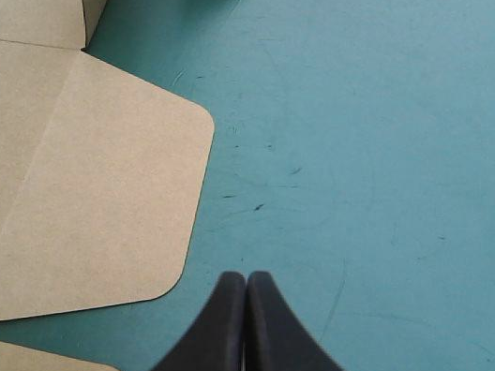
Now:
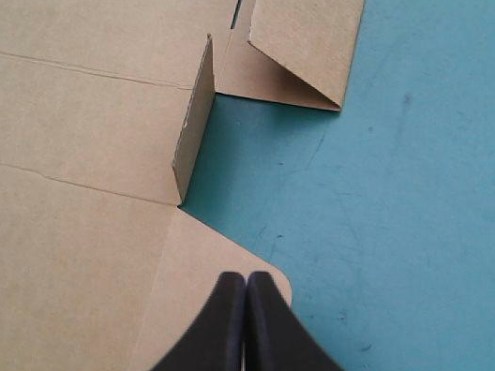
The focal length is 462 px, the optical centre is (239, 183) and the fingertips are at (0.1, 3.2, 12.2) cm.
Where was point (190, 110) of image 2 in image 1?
out of view
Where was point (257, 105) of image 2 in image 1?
out of view
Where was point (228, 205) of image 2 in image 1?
[141, 50]
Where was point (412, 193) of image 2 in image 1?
[334, 37]
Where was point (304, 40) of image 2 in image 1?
out of view
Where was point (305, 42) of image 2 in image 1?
out of view
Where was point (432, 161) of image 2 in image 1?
[351, 12]
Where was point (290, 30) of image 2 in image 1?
out of view
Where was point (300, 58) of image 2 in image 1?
out of view
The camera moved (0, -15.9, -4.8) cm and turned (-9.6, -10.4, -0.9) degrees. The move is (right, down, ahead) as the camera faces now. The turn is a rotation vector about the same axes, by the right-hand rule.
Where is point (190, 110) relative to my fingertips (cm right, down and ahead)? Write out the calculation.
In image 1: out of view, so can't triangulate
Depth by eye ≈ 31.5 cm
Right of the camera = (x - centre x) · depth / focal length = (190 - 239) · 31.5 / 462 = -3.3 cm
Down from the camera = (y - centre y) · depth / focal length = (110 - 183) · 31.5 / 462 = -5.0 cm
From the fingertips = (right, down, depth) - fingertips = (-3.3, -5.0, 31.5) - (0.1, 3.2, 12.2) = (-3.4, -8.2, 19.3) cm
Is that point where the fingertips would close? no
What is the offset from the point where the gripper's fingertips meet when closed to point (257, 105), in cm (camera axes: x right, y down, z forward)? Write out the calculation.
In image 1: out of view, so can't triangulate
Depth by eye ≈ 37.3 cm
Right of the camera = (x - centre x) · depth / focal length = (257 - 239) · 37.3 / 462 = 1.5 cm
Down from the camera = (y - centre y) · depth / focal length = (105 - 183) · 37.3 / 462 = -6.3 cm
From the fingertips = (right, down, depth) - fingertips = (1.5, -6.3, 37.3) - (0.1, 3.2, 12.2) = (1.4, -9.5, 25.1) cm
Is that point where the fingertips would close? no
